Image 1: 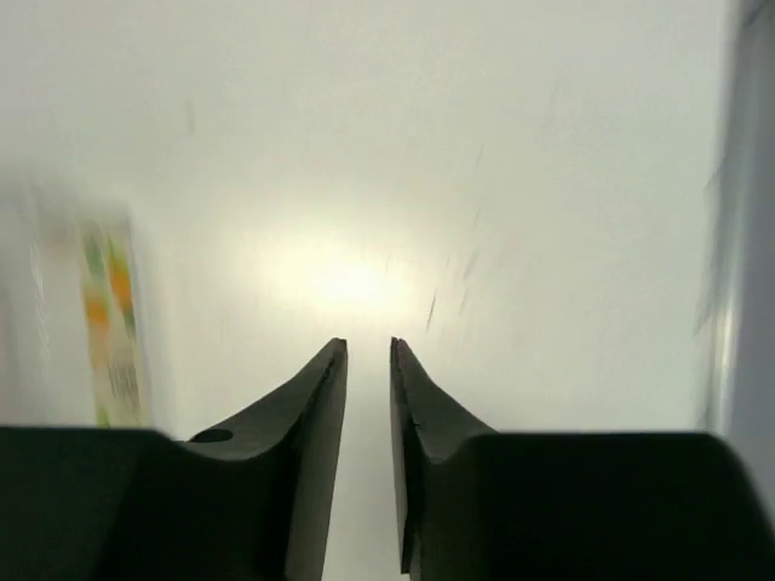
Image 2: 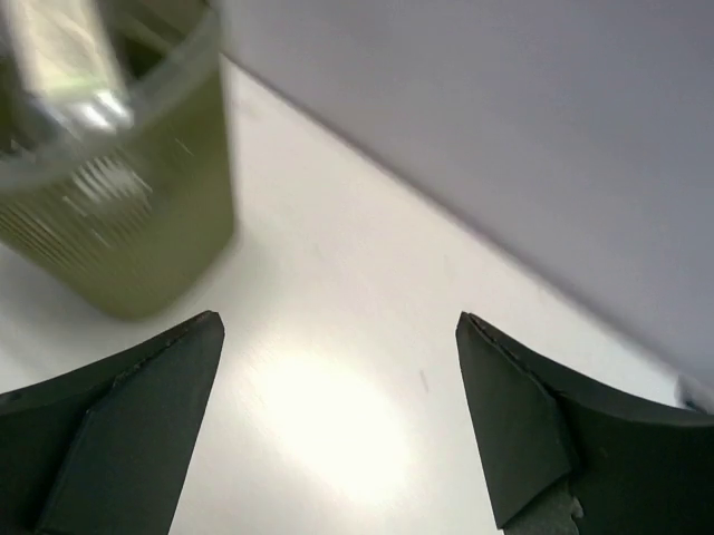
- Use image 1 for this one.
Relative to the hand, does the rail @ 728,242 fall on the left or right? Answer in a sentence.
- To grasp the rail @ 728,242, the jaws have to slide right.
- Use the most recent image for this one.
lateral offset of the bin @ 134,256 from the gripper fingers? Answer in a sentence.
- The arm's lateral step to align the jaws with the bin @ 134,256 is 7.5 inches to the left.
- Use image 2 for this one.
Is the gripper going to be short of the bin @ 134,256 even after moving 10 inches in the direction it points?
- No.
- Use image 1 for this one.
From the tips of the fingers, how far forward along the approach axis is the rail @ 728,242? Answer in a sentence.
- The approach depth from the fingertips to the rail @ 728,242 is about 6.7 inches.
